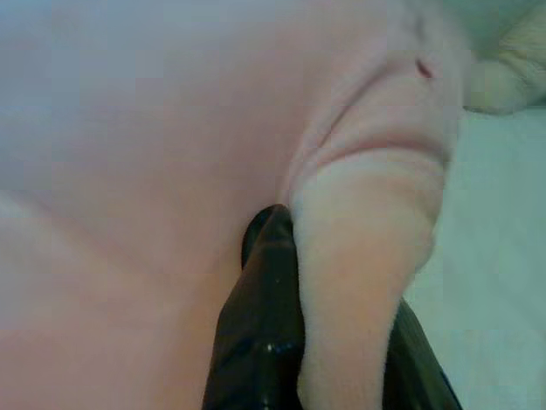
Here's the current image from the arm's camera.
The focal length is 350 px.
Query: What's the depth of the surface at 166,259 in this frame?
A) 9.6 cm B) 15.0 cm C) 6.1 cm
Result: A
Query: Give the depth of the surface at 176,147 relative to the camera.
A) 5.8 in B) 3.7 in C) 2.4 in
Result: B
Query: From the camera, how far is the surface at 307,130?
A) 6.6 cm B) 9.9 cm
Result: B
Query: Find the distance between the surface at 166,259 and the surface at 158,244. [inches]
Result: 0.2 in
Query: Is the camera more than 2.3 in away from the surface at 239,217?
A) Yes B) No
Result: A
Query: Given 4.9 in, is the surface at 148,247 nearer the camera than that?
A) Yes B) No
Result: A
